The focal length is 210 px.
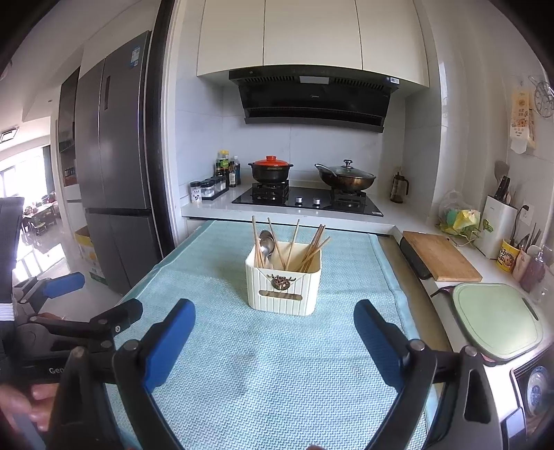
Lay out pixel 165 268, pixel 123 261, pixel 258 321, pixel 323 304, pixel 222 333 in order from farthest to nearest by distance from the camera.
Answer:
pixel 123 261 → pixel 165 268 → pixel 323 304 → pixel 258 321 → pixel 222 333

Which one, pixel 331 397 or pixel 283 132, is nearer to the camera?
pixel 331 397

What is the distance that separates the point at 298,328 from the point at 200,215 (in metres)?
0.785

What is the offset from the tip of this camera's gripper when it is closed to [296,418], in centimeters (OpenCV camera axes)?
(3.6, 25.6, 12.6)

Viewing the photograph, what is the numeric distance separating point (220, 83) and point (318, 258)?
130.9 centimetres

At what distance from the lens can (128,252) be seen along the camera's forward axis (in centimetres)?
118.4

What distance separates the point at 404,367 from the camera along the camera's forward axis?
2.54 inches

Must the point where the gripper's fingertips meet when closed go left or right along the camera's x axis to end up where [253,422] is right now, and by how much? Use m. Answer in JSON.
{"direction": "left", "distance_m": 0.034}

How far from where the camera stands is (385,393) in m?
0.278

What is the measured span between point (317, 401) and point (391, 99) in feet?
5.292

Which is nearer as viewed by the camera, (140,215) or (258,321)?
(258,321)

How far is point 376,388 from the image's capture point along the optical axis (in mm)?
290

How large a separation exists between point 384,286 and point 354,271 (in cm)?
11.3

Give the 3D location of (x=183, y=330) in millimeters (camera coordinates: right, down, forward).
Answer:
(-50, 50, 103)

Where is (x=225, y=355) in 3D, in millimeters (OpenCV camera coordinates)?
(-98, 233, 376)

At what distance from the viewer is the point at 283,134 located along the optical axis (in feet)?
4.308

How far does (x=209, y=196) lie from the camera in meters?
1.121

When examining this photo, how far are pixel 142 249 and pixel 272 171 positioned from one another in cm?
90.3

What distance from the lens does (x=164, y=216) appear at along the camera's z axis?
3.239 feet

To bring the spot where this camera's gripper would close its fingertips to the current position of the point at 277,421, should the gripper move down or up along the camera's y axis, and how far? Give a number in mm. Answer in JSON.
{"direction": "down", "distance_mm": 258}

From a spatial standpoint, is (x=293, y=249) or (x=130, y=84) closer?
(x=293, y=249)

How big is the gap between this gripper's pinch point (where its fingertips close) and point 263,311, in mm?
390

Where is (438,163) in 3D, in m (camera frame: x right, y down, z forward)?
(0.794, -0.365, 0.748)

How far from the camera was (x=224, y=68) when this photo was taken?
2.762 ft

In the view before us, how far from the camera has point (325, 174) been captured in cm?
105.1

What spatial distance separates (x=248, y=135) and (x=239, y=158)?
0.183m

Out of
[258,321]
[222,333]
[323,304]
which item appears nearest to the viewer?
[222,333]
